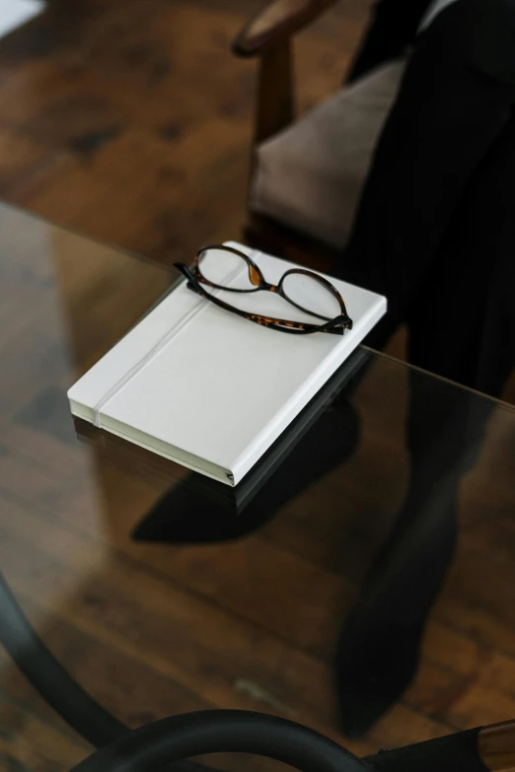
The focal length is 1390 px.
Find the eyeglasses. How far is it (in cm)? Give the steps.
Pixel: (254, 280)
Edges: (177, 262), (350, 319)
Apparent size = √((350 − 177)² + (319 − 262)²) = 182 px
Actual size ≈ 14.9 cm
Depth = focal length × actual size ÷ apparent size = 1390 × 14.9 ÷ 182 = 113.8 cm
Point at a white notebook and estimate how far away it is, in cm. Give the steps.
Pixel: (216, 375)
Edges: (86, 419), (385, 310)
Apparent size = √((385 − 86)² + (419 − 310)²) = 318 px
Actual size ≈ 24.3 cm
Depth = focal length × actual size ÷ apparent size = 1390 × 24.3 ÷ 318 = 106.2 cm
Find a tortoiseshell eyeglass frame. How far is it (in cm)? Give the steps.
Pixel: (263, 285)
Edges: (175, 265), (350, 324)
Apparent size = √((350 − 175)² + (324 − 265)²) = 185 px
Actual size ≈ 14.6 cm
Depth = focal length × actual size ÷ apparent size = 1390 × 14.6 ÷ 185 = 109.7 cm
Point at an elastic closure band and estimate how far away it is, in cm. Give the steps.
Pixel: (156, 350)
Edges: (93, 423), (253, 249)
Apparent size = √((253 − 93)² + (423 − 249)²) = 236 px
Actual size ≈ 18.4 cm
Depth = focal length × actual size ÷ apparent size = 1390 × 18.4 ÷ 236 = 108.4 cm
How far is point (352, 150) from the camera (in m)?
1.480
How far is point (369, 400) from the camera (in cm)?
110.3
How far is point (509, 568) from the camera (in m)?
1.017
